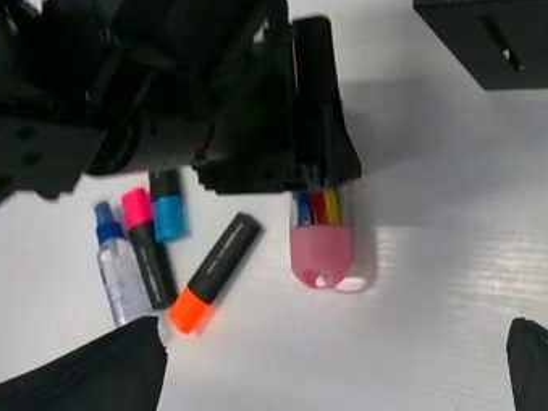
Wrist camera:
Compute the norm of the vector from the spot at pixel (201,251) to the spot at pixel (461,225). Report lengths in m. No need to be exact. 0.22 m
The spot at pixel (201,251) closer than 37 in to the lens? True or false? True
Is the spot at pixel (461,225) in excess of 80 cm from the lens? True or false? False
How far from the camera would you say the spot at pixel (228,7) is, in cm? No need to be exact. 25 cm
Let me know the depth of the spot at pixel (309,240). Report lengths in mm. 406 mm
